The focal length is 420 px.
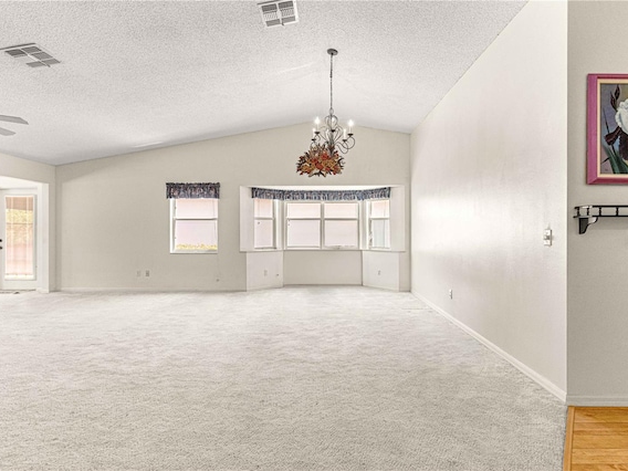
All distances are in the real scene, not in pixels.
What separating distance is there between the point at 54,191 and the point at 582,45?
9.16 metres

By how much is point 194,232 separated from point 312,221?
2.60m

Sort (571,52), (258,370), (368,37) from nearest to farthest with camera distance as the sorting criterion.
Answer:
(571,52) < (258,370) < (368,37)

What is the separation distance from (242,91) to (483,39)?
10.7ft

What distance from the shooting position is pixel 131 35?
392 cm

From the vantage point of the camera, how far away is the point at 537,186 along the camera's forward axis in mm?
3205

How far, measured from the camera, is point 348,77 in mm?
5720

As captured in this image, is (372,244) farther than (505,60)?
Yes

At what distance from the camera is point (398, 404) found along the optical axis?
2.83 metres

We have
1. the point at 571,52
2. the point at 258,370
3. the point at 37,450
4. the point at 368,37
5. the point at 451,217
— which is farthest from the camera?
the point at 451,217

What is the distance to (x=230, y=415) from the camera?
2.67 m

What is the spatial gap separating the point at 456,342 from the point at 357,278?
493 cm

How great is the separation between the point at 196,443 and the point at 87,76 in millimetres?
4234

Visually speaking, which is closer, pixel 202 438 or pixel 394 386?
pixel 202 438

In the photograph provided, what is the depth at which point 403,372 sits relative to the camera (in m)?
3.48

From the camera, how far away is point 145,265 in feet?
27.8

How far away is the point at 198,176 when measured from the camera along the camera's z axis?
27.9 ft

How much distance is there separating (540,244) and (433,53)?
8.49 ft

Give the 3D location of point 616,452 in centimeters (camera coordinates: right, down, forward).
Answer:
(164, 118, 224)

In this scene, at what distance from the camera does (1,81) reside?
15.0ft

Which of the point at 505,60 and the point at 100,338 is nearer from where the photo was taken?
the point at 505,60

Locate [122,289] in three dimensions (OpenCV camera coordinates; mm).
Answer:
(-3871, 1083, 8485)

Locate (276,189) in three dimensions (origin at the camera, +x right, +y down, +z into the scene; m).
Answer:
(-0.80, -0.99, 9.00)
